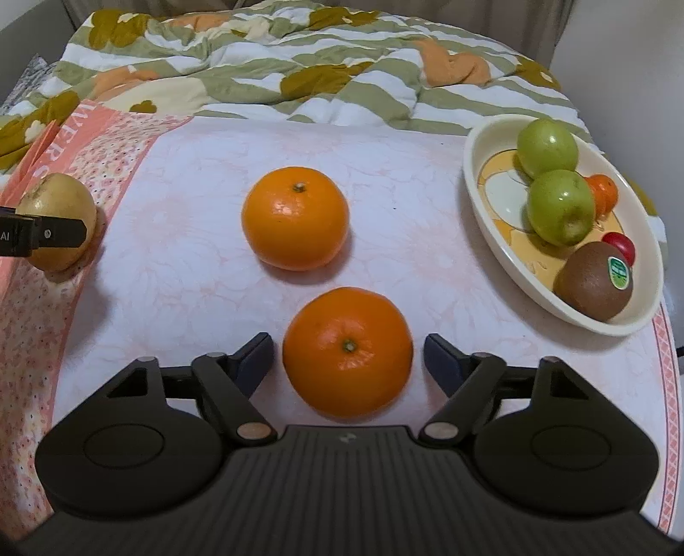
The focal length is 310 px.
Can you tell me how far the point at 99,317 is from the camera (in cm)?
16.2

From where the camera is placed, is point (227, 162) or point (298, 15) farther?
point (298, 15)

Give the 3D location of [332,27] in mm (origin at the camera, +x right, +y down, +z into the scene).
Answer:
(-43, -714, 778)

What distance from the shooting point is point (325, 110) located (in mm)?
493

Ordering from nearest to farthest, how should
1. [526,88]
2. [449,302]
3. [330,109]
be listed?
1. [449,302]
2. [330,109]
3. [526,88]

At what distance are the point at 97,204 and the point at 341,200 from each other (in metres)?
0.212

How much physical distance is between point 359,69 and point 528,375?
27.68 inches

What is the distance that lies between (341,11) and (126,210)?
1.062 meters

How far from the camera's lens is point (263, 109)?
1.833ft

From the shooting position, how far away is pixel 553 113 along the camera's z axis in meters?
0.620

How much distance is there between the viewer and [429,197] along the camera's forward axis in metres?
0.221

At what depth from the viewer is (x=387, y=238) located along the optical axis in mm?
202

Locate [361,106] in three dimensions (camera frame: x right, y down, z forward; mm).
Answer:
(26, -265, 496)

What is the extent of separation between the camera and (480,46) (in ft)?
2.593

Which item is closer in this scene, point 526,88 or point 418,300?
point 418,300

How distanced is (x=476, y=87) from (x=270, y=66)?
49.9 cm

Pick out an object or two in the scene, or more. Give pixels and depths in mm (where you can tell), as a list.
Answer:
- cream oval plate (483,187)
- kiwi (592,279): 148 mm

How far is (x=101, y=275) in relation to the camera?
17.6 cm
